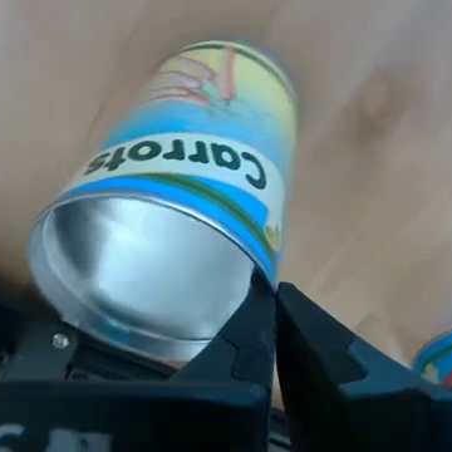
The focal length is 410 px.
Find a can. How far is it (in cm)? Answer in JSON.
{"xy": [158, 232], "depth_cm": 13.1}
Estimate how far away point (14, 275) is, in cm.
23.7
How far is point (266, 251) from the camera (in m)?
0.102
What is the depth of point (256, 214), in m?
0.105
